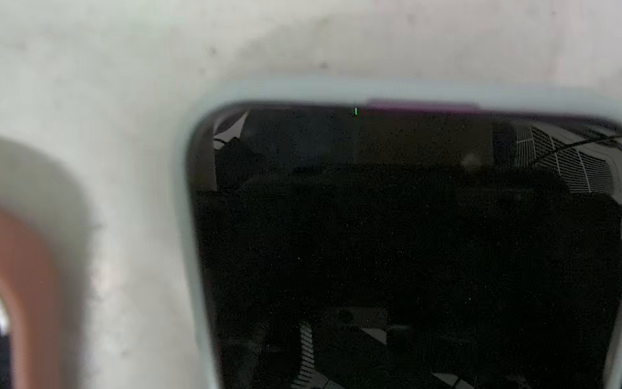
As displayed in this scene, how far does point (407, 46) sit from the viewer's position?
0.232 ft

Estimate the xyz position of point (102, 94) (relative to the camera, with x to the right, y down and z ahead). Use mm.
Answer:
(-29, -14, 75)

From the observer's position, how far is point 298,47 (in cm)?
7.1

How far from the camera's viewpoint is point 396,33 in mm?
70

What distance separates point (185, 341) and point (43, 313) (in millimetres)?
23

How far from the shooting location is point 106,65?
0.07 metres

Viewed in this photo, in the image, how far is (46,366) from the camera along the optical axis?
3.60 inches

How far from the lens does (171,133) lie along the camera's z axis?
7.8 centimetres

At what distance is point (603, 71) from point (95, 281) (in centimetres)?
9.7

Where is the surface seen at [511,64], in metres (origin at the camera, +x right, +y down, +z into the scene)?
(0.035, -0.021, 0.071)

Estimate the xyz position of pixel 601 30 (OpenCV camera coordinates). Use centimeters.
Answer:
(5.1, -2.7, 6.8)

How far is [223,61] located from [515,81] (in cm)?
4.8

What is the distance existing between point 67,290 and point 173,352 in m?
0.02

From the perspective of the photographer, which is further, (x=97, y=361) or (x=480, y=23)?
(x=97, y=361)

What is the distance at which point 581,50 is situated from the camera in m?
0.07

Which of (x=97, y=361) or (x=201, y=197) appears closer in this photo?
(x=201, y=197)

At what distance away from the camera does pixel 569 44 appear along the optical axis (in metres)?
0.07

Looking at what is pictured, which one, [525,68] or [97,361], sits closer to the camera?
[525,68]

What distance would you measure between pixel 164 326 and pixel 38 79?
1.75 inches

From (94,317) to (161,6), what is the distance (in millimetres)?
53

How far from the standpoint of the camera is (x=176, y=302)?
0.300 feet
